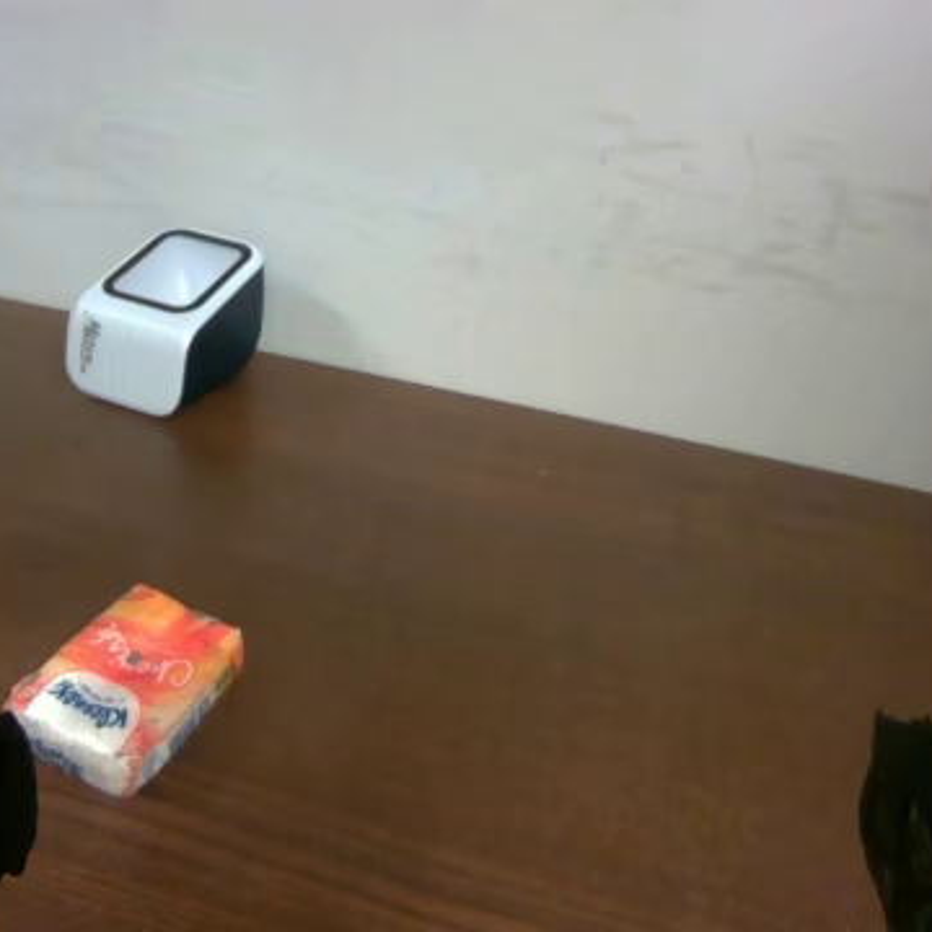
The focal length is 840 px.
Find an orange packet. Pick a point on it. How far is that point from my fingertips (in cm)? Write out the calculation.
Where the fingertips would meet: at (423, 772), depth ≈ 9.5 cm
Orange packet: at (112, 702), depth ≈ 29.2 cm
Ahead = object depth − fingertip depth = 29.2 − 9.5 = 19.7 cm
Right of the fingertips ≈ -10.9 cm
Down from the fingertips ≈ 4.9 cm
Distance = √(ahead² + right² + down²) = √(19.7² + (-10.9)² + 4.9²) = 23.0 cm
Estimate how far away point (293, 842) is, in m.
0.283
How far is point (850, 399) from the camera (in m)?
0.589
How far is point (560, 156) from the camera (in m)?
0.554
